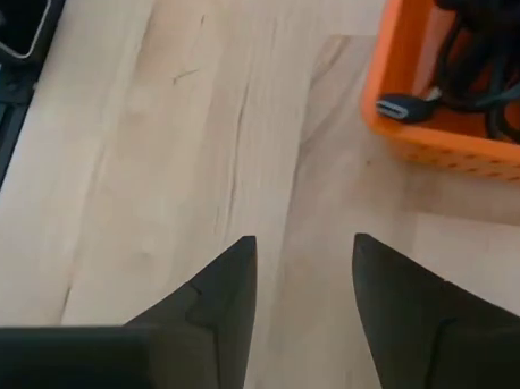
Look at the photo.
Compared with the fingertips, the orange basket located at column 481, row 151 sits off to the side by 44 mm right.
